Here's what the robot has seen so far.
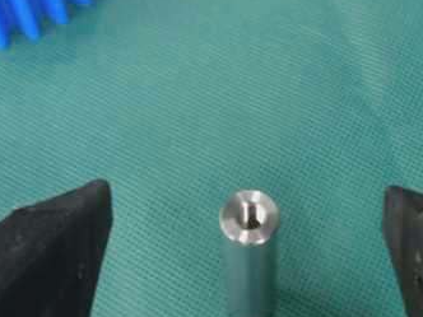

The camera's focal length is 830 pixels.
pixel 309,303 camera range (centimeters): 20.0
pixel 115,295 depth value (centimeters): 20.4
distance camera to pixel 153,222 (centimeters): 21.4
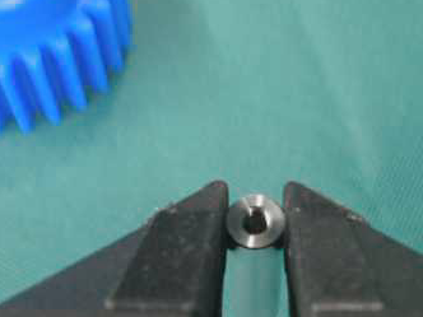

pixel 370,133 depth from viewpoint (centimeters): 26.0
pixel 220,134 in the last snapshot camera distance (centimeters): 26.2
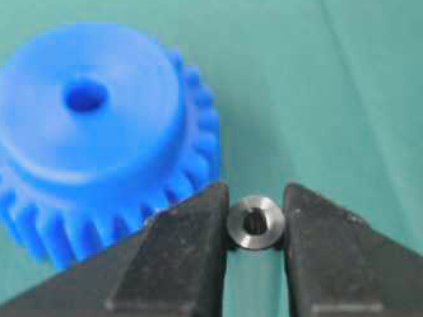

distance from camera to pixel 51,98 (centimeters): 25.9
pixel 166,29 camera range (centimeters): 32.9
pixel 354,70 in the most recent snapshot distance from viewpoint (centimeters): 31.5
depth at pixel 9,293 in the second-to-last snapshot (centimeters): 23.7
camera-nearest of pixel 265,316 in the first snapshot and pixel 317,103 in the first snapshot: pixel 265,316 in the first snapshot
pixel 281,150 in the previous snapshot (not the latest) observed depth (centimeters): 25.8
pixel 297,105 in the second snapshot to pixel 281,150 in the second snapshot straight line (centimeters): 1.8
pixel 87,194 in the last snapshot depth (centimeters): 24.8
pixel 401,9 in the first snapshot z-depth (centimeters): 24.6
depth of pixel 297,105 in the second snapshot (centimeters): 26.7
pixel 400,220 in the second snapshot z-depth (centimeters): 24.3
